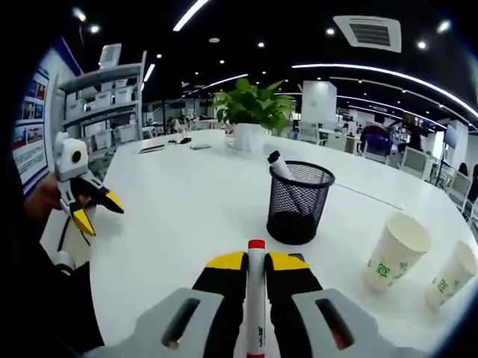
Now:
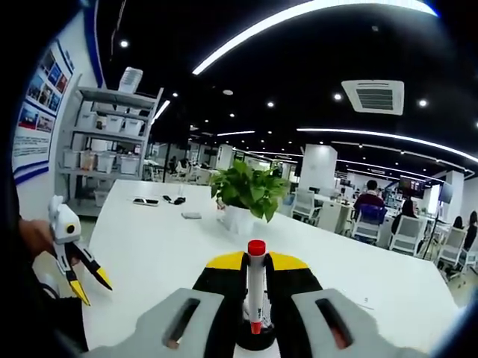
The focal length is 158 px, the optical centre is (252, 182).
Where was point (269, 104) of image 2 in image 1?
[260, 45]
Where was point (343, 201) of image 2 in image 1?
[347, 133]
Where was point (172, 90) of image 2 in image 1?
[155, 53]
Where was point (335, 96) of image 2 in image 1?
[328, 31]
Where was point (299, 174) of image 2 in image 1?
[299, 111]
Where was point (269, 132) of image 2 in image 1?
[264, 72]
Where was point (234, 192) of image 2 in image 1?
[241, 107]
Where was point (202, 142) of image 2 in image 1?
[196, 96]
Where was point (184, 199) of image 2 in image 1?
[189, 139]
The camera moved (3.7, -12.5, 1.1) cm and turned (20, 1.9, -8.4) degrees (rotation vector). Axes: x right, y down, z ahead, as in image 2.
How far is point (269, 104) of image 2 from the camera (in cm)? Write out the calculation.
In image 1: (260, 45)
Lens distortion: too large to triangulate
Estimated depth ≈ 357.7 cm
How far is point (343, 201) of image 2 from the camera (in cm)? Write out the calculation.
In image 1: (347, 133)
Lens distortion: too large to triangulate
Estimated depth ≈ 300.6 cm
